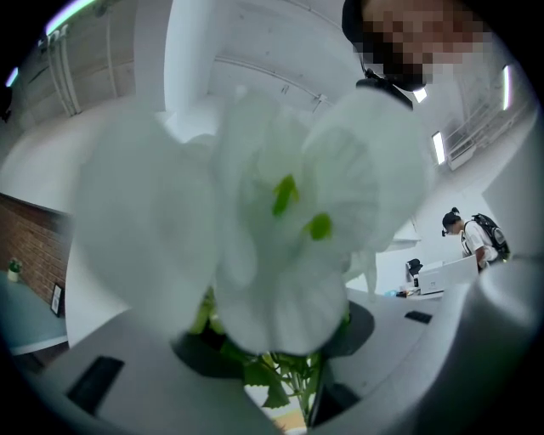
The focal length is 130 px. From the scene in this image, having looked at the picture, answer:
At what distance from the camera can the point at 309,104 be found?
1263 mm

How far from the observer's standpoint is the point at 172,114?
0.589 m

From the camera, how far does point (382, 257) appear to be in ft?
4.213

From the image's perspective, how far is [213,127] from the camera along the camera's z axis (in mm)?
855

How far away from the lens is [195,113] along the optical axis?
2.632ft

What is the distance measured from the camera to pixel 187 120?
749 mm

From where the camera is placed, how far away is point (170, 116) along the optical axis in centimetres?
55.4

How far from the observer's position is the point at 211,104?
0.933 metres
